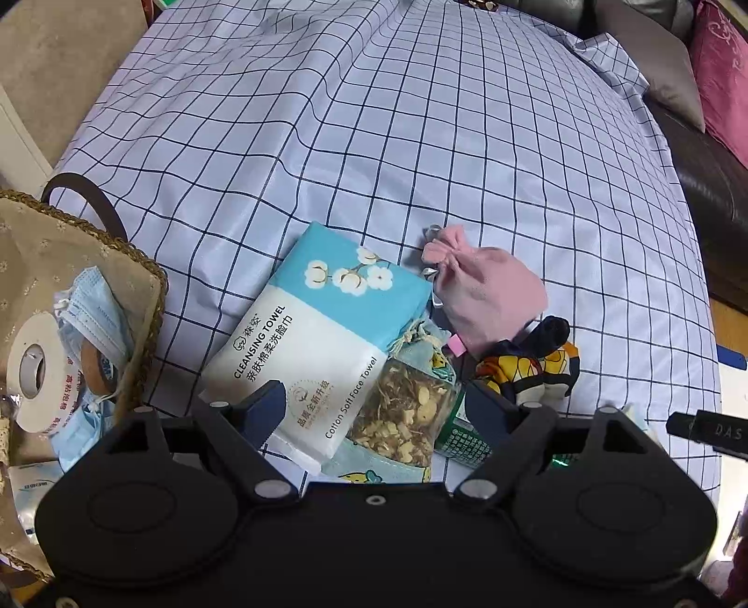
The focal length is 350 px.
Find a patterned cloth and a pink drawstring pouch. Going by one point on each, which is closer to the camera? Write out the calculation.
Patterned cloth: pixel (380, 121), depth ≈ 33.7 cm
Pink drawstring pouch: pixel (489, 294), depth ≈ 24.7 cm
Depths: 24.7 < 33.7
Closer to the camera: pink drawstring pouch
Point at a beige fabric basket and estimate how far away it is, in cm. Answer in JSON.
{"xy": [139, 281], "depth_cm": 18.9}
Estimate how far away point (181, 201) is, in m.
0.26
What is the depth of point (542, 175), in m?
0.34
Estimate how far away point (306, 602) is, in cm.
3.5
